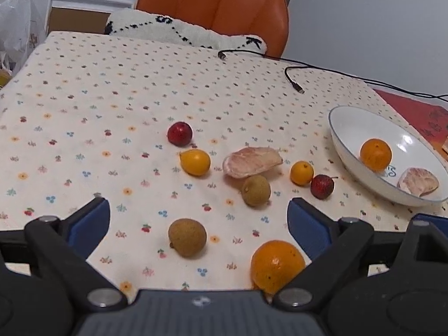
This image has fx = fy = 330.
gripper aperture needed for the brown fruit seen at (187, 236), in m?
0.028

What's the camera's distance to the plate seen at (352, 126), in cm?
45.2

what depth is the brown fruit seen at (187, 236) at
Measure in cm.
21.7

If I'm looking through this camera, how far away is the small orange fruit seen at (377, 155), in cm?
36.8

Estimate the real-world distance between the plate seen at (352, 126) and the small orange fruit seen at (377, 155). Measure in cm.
9.1

